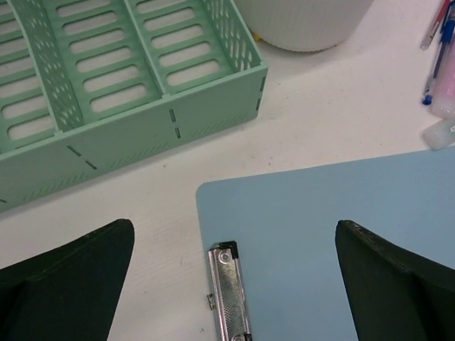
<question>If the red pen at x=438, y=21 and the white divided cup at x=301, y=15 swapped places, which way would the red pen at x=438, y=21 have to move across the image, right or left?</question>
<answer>left</answer>
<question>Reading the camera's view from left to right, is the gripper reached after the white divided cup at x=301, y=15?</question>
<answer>no</answer>
